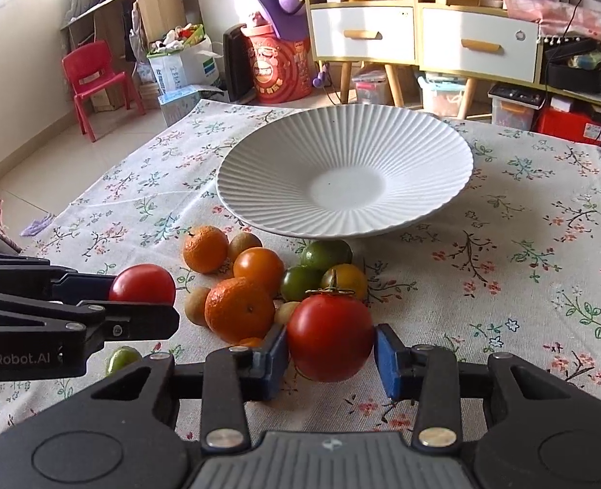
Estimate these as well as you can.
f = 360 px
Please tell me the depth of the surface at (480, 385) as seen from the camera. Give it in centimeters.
Close to 8.0 centimeters.
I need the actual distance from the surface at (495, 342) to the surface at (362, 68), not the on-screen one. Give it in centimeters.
I'd say 123.4 centimeters.
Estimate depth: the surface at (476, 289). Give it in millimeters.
I'd estimate 212 millimeters.
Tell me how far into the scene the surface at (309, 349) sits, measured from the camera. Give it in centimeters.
Roughly 12.5 centimeters.
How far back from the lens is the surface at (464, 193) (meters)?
It's 0.291 meters away.
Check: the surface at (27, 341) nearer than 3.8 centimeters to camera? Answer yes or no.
no
